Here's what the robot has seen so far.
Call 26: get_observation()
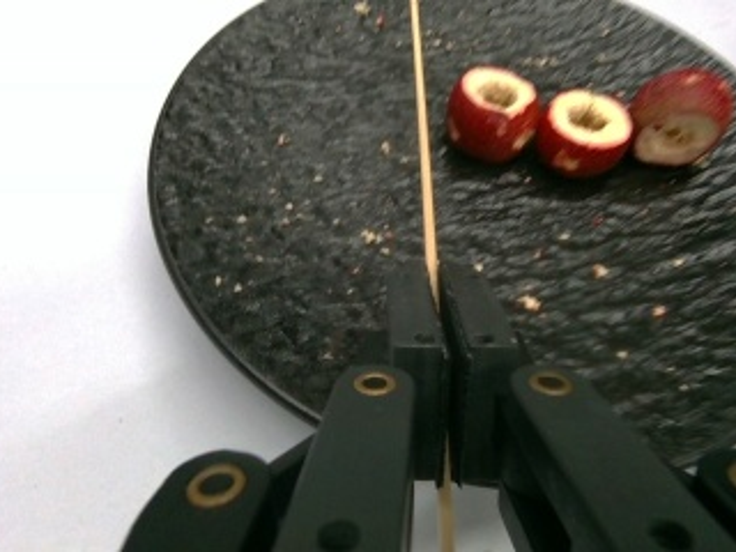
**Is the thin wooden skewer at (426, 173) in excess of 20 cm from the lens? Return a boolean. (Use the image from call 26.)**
false

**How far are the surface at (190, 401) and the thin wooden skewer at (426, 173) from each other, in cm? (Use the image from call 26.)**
9.9

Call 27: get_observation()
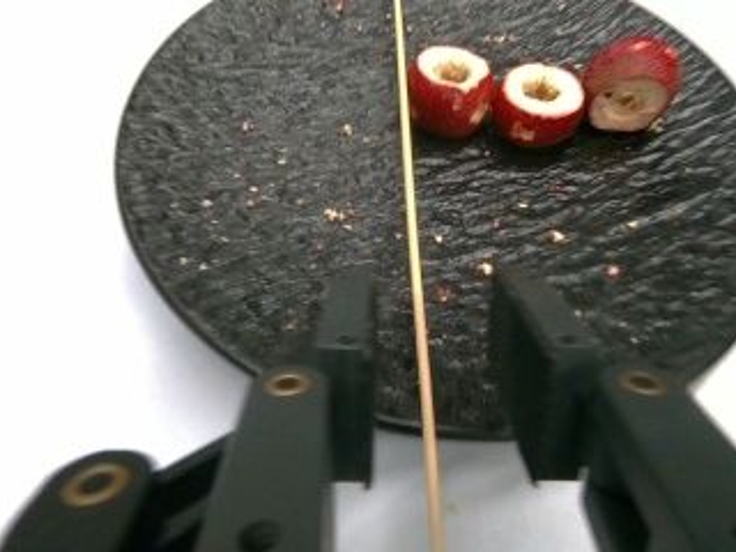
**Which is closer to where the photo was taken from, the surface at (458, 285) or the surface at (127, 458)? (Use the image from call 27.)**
surface at (127, 458)

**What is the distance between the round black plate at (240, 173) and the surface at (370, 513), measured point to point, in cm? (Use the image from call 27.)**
10.6

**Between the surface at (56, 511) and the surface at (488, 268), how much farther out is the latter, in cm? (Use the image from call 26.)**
2.8

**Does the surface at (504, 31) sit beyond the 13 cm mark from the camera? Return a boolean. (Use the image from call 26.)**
true

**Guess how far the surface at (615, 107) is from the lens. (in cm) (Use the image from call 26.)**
16.3

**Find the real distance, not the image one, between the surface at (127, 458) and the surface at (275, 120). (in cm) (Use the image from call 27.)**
13.5

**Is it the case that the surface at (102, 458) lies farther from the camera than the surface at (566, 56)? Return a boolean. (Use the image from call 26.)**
false

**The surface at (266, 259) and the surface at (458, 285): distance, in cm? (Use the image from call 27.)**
5.5

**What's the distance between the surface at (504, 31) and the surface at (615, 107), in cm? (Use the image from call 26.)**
6.4

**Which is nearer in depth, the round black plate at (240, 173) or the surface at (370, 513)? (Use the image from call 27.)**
surface at (370, 513)

